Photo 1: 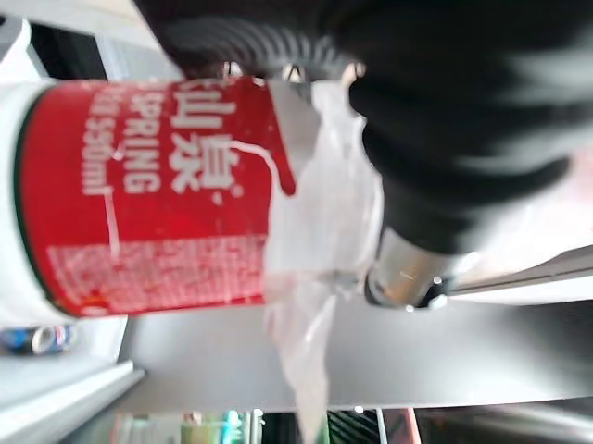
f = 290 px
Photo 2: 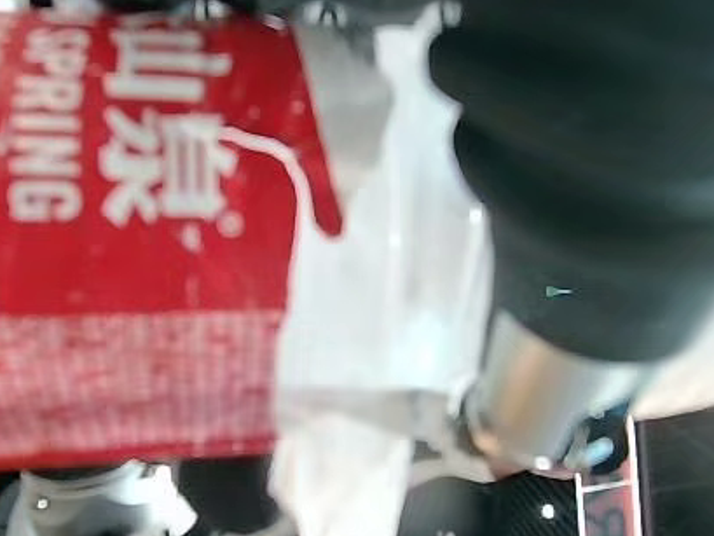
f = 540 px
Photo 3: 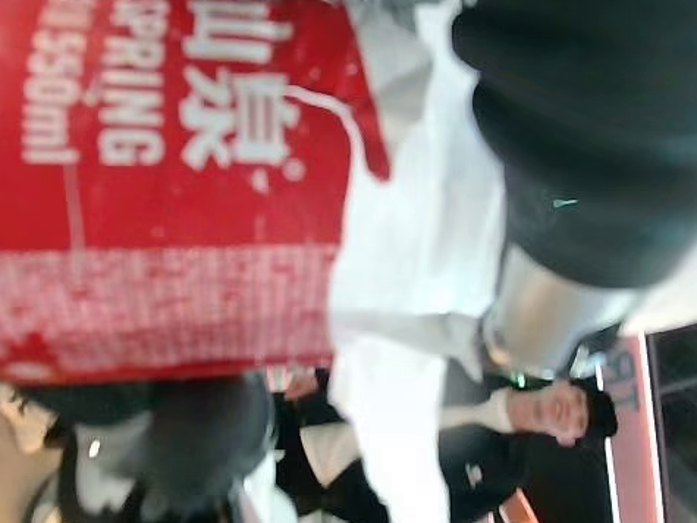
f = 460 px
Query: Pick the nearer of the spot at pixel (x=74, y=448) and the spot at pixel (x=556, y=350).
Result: the spot at pixel (x=556, y=350)
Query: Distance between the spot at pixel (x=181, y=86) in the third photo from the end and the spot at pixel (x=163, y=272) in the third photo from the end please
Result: 51 millimetres
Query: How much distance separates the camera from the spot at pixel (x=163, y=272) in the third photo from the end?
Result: 80 millimetres
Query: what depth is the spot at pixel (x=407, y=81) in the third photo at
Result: 72 millimetres
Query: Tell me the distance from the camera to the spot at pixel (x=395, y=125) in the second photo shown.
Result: 71 millimetres
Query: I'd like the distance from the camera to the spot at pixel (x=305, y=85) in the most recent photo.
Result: 72 millimetres
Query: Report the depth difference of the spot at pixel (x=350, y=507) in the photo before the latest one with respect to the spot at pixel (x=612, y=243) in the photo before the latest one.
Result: 26 millimetres
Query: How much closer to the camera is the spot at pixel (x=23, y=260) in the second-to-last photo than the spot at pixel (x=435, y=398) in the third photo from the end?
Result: 702 millimetres
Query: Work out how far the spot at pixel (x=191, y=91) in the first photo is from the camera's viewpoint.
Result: 78 millimetres
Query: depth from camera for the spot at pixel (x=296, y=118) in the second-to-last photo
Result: 70 millimetres
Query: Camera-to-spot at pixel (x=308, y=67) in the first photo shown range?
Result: 79 millimetres
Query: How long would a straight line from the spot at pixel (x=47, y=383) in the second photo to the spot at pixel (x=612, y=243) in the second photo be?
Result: 71 millimetres
